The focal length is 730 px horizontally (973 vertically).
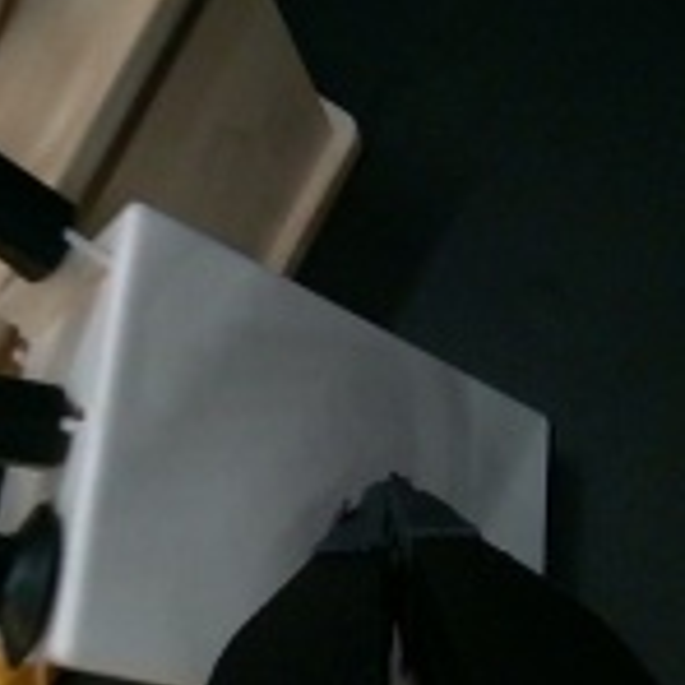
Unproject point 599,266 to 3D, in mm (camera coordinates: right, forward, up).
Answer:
(83, 235, 18)

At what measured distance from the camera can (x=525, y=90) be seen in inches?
10.41

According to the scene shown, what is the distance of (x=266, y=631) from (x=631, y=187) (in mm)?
194

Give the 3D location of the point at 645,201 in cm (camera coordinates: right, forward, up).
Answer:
(9.8, 23.7, 3.4)

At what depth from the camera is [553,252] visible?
0.242 metres

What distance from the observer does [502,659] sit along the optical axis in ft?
0.264

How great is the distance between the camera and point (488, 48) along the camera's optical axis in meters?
0.275

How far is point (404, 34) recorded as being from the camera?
0.291m

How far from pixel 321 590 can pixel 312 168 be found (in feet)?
0.624

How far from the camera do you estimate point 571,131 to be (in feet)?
0.831

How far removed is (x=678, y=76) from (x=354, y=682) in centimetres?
22.2

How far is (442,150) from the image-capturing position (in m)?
0.269

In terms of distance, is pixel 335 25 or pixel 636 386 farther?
pixel 335 25

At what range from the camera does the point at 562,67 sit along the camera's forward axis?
0.860 ft

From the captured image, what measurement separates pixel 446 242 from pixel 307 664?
0.188 metres

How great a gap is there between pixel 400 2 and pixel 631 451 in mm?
162

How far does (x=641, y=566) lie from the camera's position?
204 mm

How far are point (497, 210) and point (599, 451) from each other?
7.3 centimetres

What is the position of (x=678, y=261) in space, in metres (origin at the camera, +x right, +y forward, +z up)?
(0.105, 0.227, 0.019)
